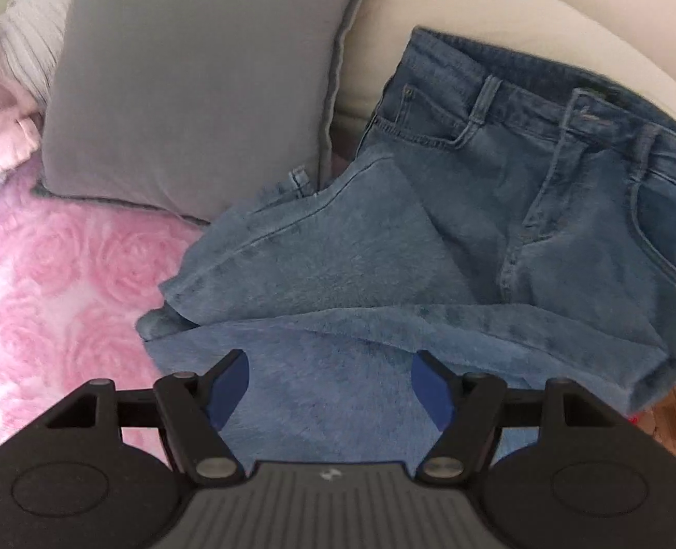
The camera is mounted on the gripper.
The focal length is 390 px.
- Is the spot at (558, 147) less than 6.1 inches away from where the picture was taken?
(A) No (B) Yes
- (A) No
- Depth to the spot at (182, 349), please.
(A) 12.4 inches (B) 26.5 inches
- (A) 12.4 inches
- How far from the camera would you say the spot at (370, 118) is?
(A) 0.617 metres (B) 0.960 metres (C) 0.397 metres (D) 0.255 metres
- (C) 0.397 metres
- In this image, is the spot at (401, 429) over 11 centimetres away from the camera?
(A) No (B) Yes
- (B) Yes
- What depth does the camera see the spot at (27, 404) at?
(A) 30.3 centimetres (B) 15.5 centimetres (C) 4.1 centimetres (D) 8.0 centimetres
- (A) 30.3 centimetres
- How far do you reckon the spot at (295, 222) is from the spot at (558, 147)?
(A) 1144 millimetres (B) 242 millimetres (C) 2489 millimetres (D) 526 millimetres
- (B) 242 millimetres
